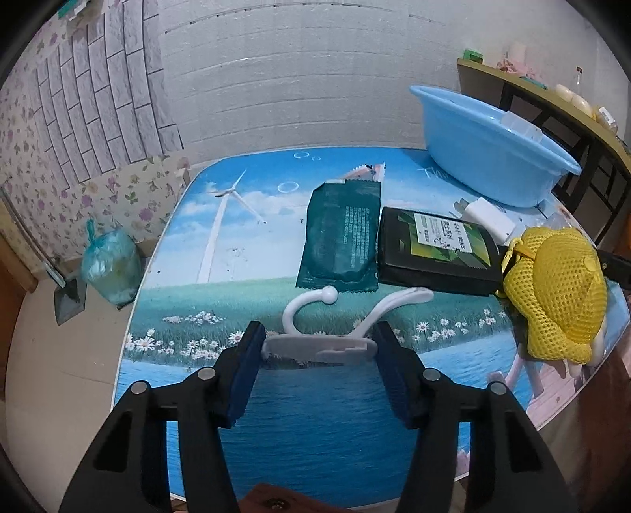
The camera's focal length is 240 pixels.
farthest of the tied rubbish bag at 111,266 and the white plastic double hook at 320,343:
The tied rubbish bag.
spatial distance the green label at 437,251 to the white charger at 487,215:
7.8 centimetres.
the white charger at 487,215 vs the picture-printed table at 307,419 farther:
The white charger.
